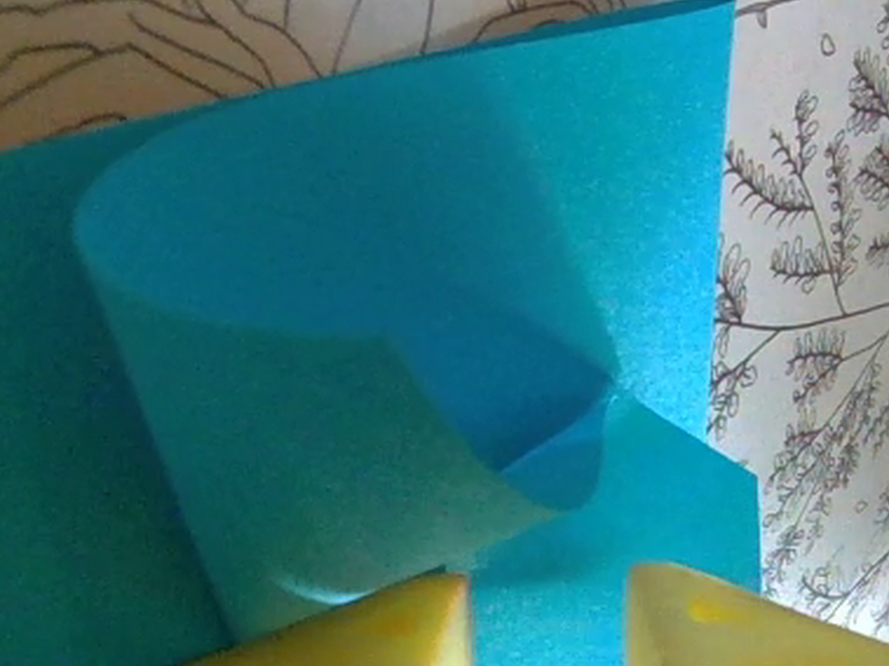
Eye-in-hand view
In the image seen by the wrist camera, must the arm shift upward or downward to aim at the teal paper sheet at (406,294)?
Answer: up
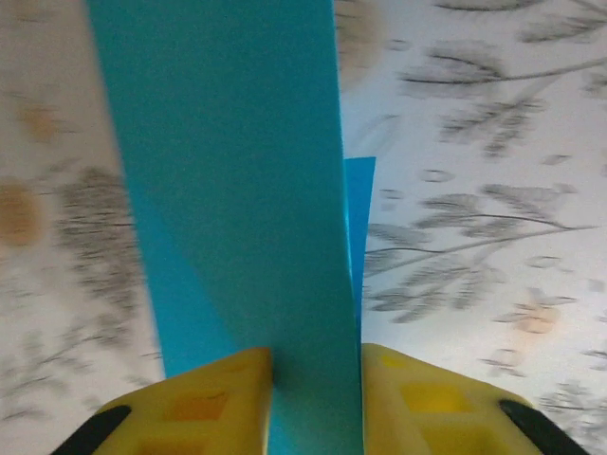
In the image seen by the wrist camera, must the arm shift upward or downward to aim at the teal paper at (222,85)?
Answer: up
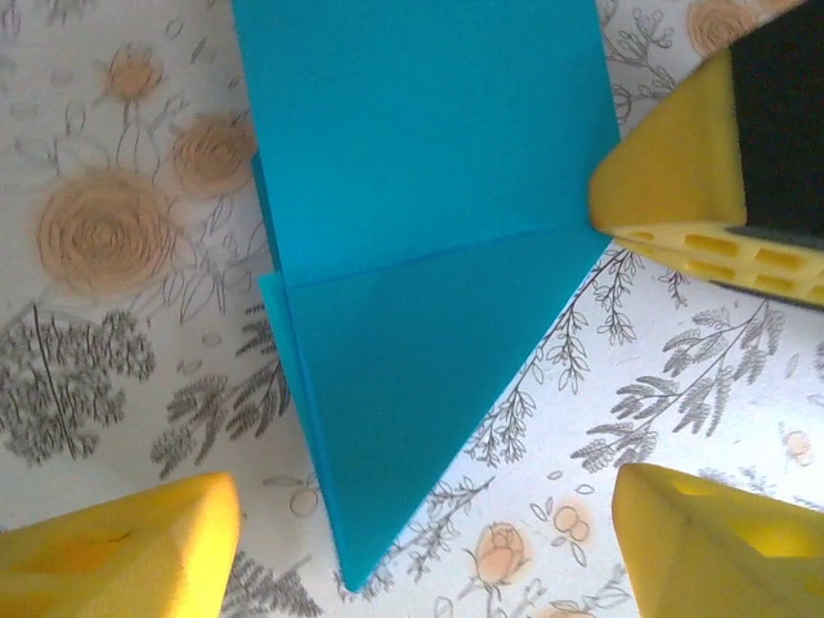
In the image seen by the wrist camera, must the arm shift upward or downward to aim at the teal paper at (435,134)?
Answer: up
